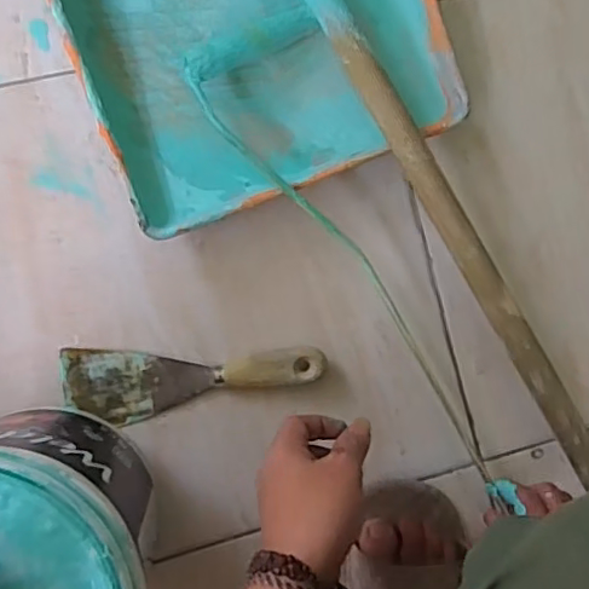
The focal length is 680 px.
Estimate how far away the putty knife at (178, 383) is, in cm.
52.7
